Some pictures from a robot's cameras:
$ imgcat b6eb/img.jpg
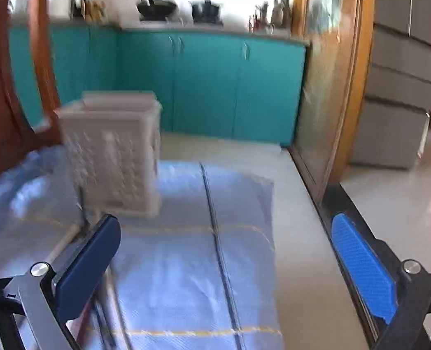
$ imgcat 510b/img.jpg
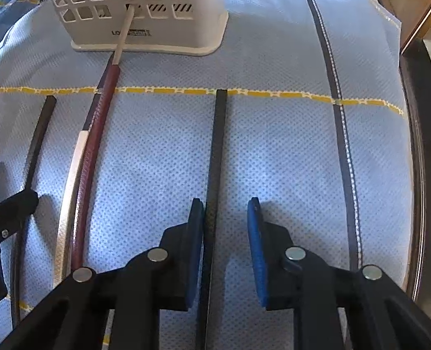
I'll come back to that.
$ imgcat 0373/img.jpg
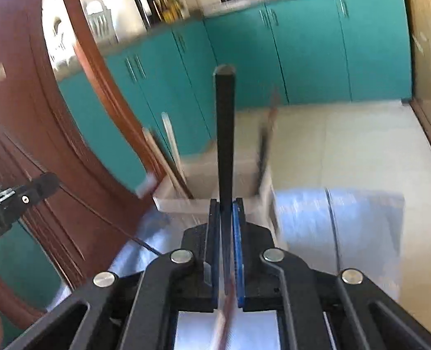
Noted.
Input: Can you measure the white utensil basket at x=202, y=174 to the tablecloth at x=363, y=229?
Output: Around 26.6 cm
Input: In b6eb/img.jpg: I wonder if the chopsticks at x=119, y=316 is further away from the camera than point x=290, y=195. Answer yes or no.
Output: No
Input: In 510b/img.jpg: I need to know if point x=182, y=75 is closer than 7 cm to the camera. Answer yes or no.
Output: No
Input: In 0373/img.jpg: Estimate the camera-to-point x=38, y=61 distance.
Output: Around 29.8 cm
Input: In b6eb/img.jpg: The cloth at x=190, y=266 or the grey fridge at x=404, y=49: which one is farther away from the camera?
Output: The grey fridge
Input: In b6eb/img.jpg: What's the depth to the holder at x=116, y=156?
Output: Around 32.1 cm
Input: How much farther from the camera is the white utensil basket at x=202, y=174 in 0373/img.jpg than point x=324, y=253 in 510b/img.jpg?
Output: 23.9 cm
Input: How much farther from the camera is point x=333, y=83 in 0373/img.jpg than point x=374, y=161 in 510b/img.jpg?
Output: 124.6 cm
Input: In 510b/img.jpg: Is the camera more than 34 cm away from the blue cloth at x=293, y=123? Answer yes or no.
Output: No
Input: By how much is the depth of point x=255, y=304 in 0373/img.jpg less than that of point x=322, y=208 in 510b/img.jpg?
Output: 5.9 cm
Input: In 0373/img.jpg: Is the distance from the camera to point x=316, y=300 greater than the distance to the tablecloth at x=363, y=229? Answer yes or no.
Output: No
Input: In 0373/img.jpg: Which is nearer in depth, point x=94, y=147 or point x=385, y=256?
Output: Point x=385, y=256
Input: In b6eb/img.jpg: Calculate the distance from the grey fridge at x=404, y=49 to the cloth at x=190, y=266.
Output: Around 181.2 cm
